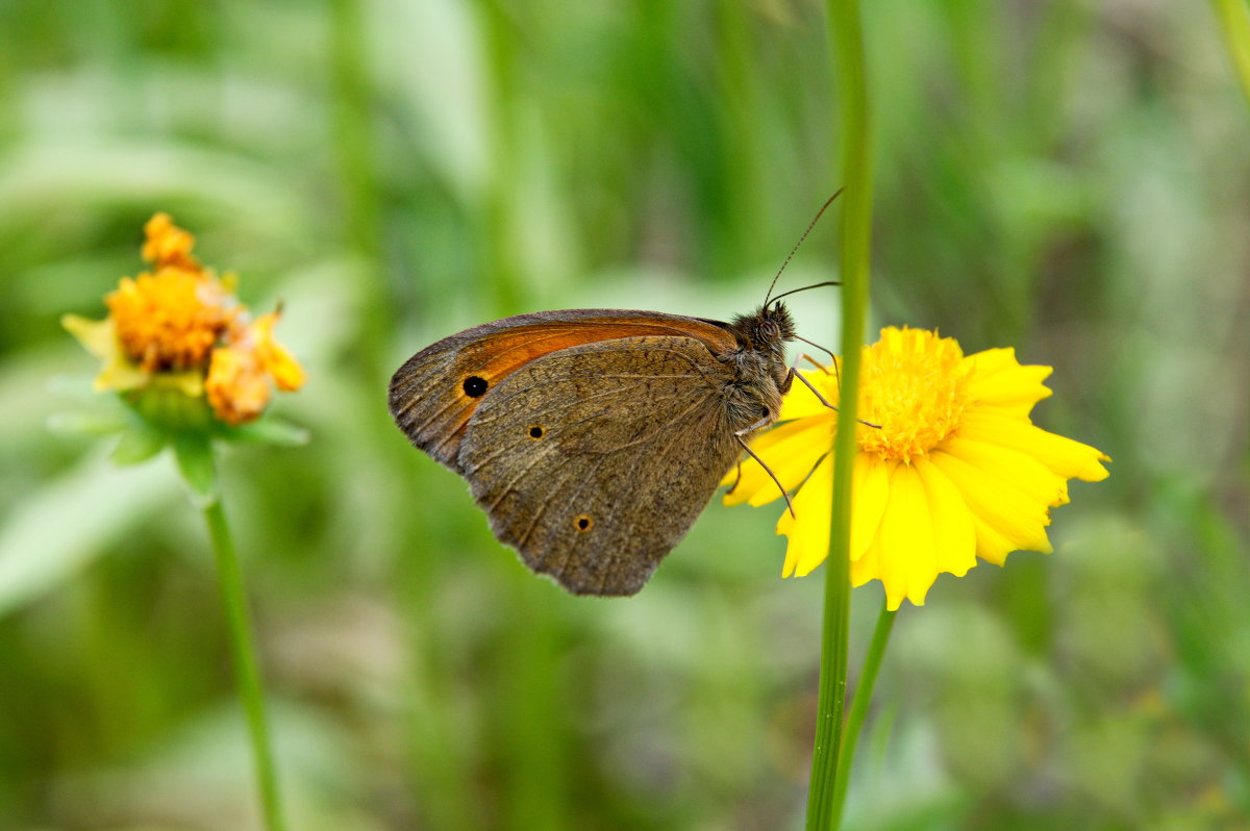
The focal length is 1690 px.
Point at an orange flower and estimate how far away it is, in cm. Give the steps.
Pixel: (185, 333)
Opposite edges: (113, 292), (295, 388)
Size in the image = √((295 - 113)² + (388 - 292)²) = 206 px
Actual size ≈ 1.6 cm
Distance from the camera = focal length · actual size / size in the image = 1690 · 1.6 / 206 = 13.1 cm
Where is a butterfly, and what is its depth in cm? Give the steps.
Pixel: (595, 427)
Opposite edges: (419, 446), (813, 389)
Size in the image = √((813 - 419)² + (446 - 389)²) = 398 px
Actual size ≈ 3.3 cm
Distance from the camera = focal length · actual size / size in the image = 1690 · 3.3 / 398 = 14.0 cm
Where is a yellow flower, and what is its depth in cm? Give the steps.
Pixel: (920, 462)
Opposite edges: (725, 496), (1104, 455)
Size in the image = √((1104 - 725)² + (496 - 455)²) = 381 px
Actual size ≈ 2.5 cm
Distance from the camera = focal length · actual size / size in the image = 1690 · 2.5 / 381 = 11.1 cm
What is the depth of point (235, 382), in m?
0.12
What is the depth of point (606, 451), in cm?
14.1
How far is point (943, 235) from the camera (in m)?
0.17
